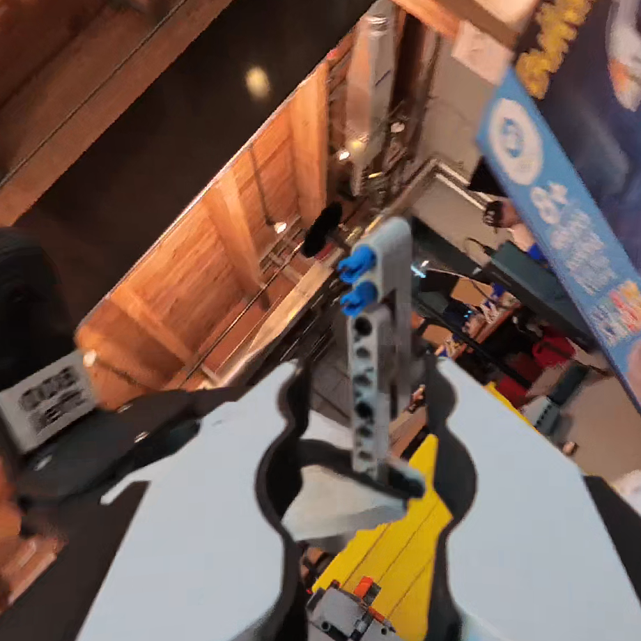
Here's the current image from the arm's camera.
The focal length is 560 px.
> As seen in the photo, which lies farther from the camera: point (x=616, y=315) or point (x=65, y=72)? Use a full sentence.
Given point (x=616, y=315) and point (x=65, y=72), the farther one from the lens is point (x=65, y=72).
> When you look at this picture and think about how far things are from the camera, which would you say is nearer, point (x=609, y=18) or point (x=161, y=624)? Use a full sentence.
Of the two, point (x=609, y=18) and point (x=161, y=624), the one nearest the camera is point (x=161, y=624).
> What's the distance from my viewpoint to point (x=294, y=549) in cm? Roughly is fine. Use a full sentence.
The picture puts point (x=294, y=549) at a depth of 8cm.
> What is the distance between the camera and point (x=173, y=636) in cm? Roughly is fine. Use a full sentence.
The camera is separated from point (x=173, y=636) by 7cm.
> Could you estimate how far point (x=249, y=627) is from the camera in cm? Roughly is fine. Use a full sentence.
From where the picture was taken, point (x=249, y=627) is about 7cm away.
